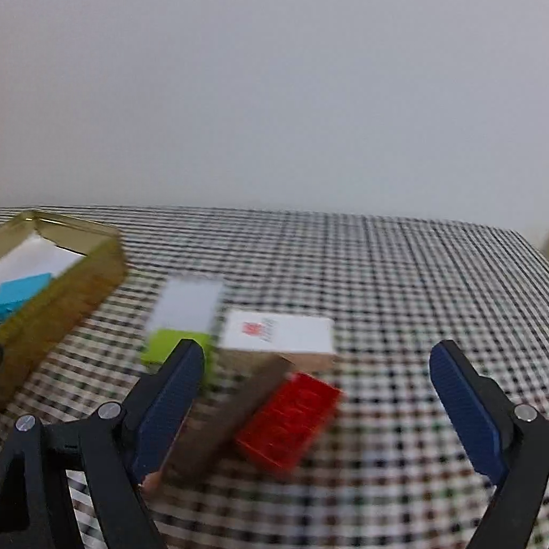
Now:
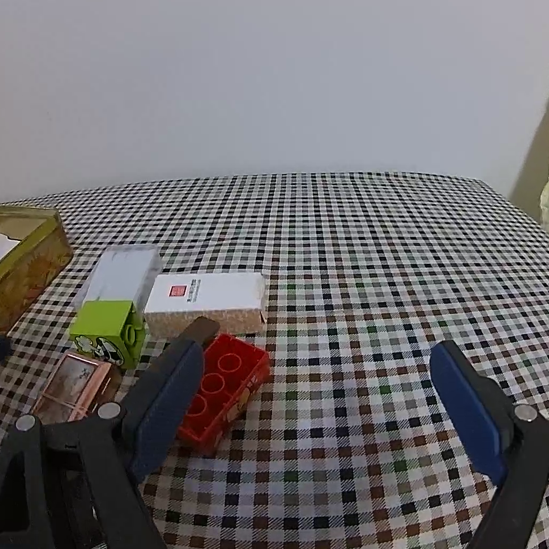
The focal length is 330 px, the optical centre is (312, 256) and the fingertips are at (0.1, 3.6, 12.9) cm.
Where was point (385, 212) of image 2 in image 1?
[432, 261]
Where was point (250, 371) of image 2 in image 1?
[323, 407]
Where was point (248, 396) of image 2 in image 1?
[320, 429]
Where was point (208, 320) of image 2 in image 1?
[283, 359]
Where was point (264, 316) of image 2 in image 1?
[333, 358]
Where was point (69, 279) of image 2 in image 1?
[126, 298]
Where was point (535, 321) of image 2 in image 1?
out of view
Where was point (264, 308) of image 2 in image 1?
[333, 351]
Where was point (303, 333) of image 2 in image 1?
[365, 374]
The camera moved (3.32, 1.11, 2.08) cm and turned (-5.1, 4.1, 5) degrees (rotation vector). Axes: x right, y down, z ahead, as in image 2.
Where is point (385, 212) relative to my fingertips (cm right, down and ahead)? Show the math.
Match in image 1: (432, 261)
Lens distortion: too large to triangulate
Depth by eye ≈ 37.1 cm
Right of the camera ≈ 8.3 cm
Down from the camera ≈ -5.1 cm
Offset = (right, down, depth) - fingertips = (8.3, -5.1, 37.1) - (0.1, 3.6, 12.9) = (8.2, -8.7, 24.2) cm
Between the fingers? no
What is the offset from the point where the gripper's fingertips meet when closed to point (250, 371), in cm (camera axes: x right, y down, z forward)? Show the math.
Match in image 1: (323, 407)
Lens distortion: too large to triangulate
Depth by eye ≈ 16.6 cm
Right of the camera ≈ -3.3 cm
Down from the camera ≈ 6.1 cm
Offset = (right, down, depth) - fingertips = (-3.3, 6.1, 16.6) - (0.1, 3.6, 12.9) = (-3.4, 2.5, 3.7) cm
Between the fingers? no
